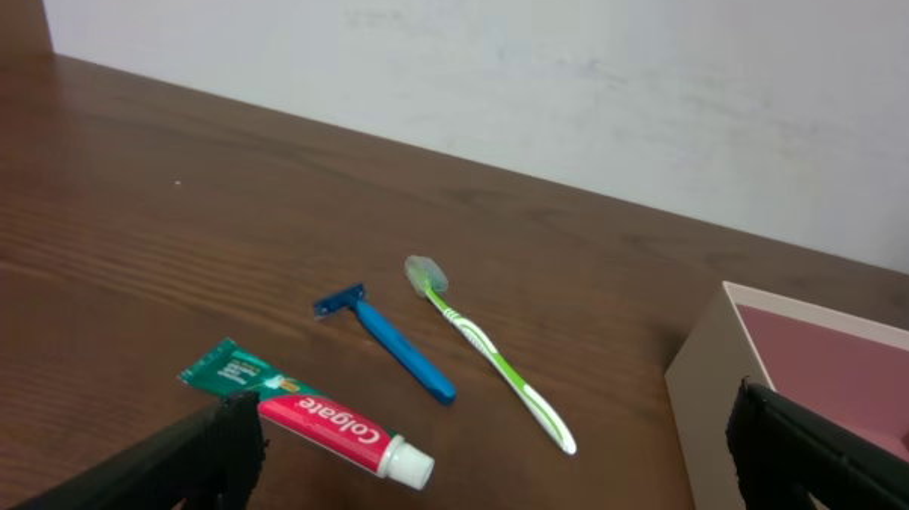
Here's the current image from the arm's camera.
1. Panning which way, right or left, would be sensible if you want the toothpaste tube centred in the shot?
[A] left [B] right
A
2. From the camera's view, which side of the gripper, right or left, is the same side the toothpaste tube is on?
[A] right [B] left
B
